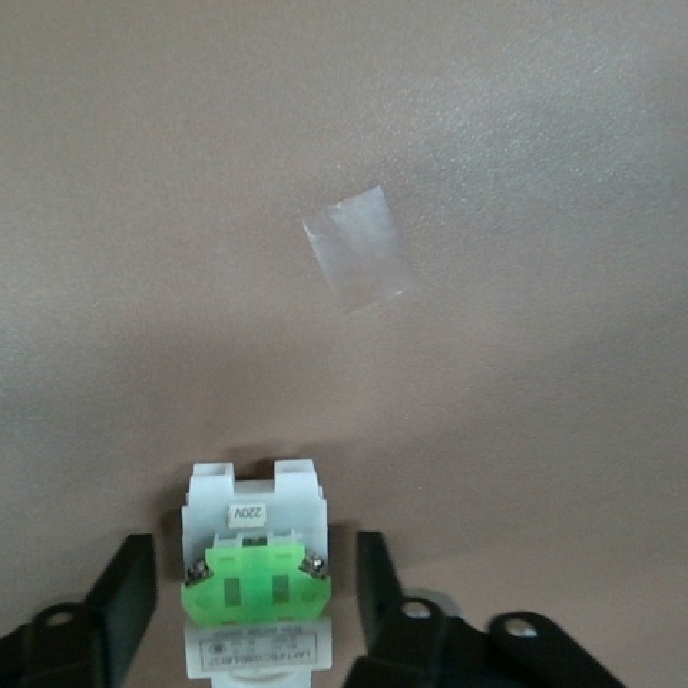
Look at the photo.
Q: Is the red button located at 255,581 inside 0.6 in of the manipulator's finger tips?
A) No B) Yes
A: A
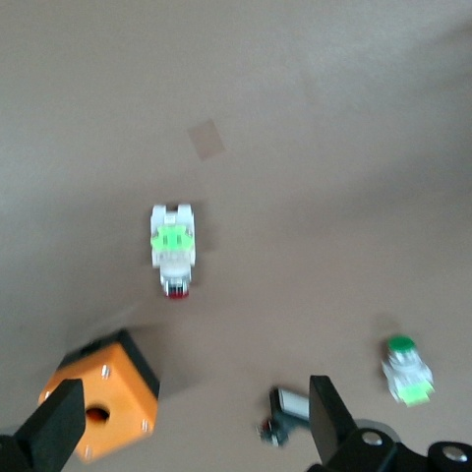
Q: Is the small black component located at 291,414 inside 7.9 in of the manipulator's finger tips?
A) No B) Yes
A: A
